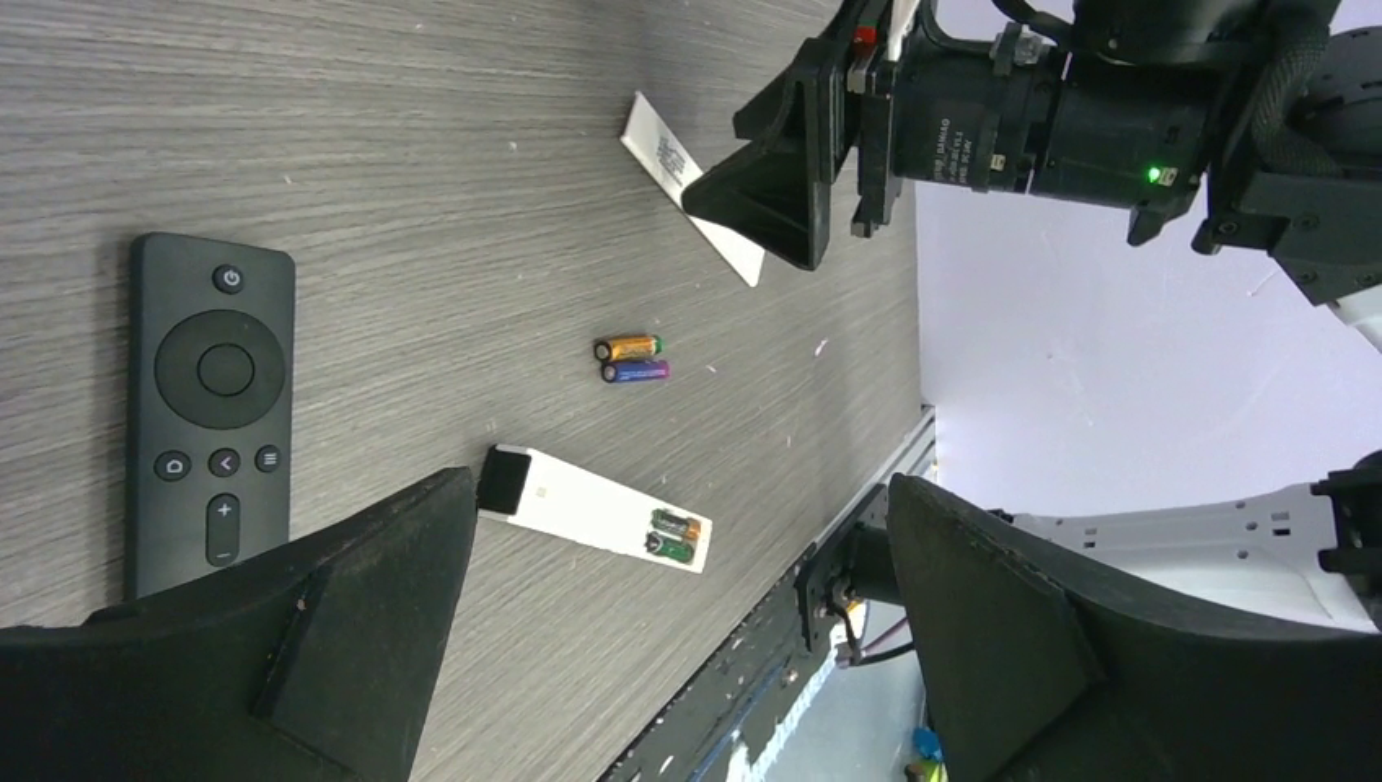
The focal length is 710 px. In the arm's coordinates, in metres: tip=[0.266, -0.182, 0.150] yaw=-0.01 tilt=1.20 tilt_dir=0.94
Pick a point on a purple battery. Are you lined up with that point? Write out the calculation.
Purple battery: at (626, 370)
Spot straight below the gripper: (321, 445)
Gap right in the image ≈ 0.146 m
Gap up in the image ≈ 0.026 m
Image right, in the arm's axes = (cos(yaw), sin(yaw)) = (cos(-0.01), sin(-0.01)) = (1.000, -0.010)
Image up, in the arm's axes = (-sin(yaw), cos(yaw)) = (0.010, 1.000)
Move = gap right × image right + gap up × image up = 0.146 × (1.000, -0.010) + 0.026 × (0.010, 1.000) = (0.146, 0.025) m
New position = tip + move = (0.266, -0.182) + (0.146, 0.025) = (0.412, -0.157) m
Distance to move = √(0.146² + 0.025²) = 0.148 m
Lined up (within 0.02 m)? 0.148 ≥ 0.02, so no
